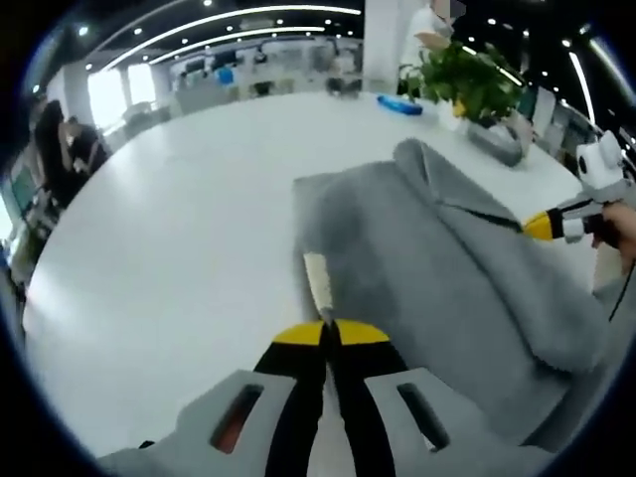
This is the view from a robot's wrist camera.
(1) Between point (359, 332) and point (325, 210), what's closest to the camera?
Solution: point (359, 332)
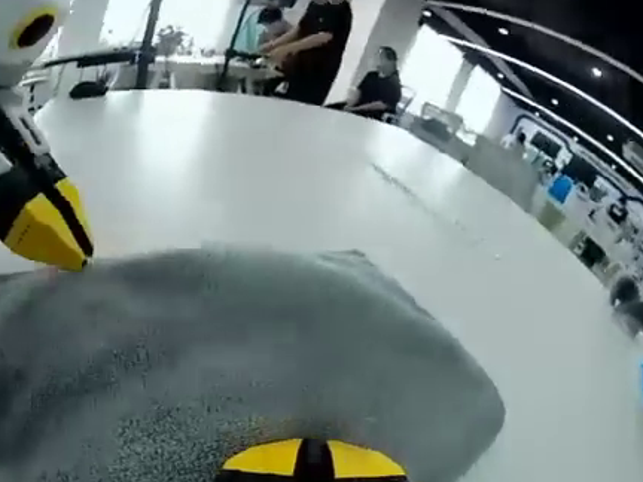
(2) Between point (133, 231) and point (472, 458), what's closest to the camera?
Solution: point (472, 458)
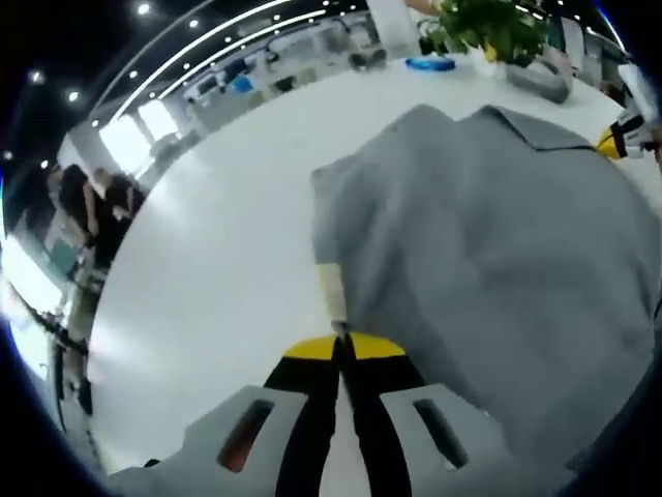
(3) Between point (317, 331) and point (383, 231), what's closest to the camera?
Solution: point (317, 331)
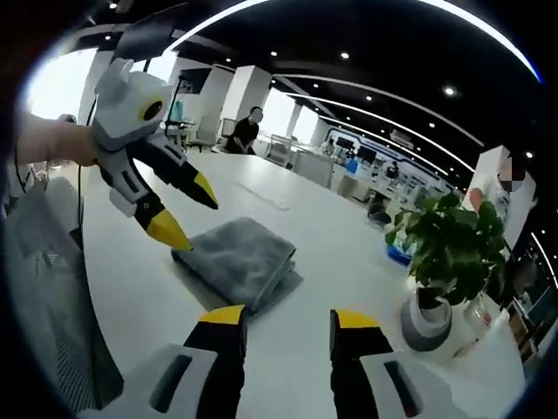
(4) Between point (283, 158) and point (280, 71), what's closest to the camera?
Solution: point (283, 158)
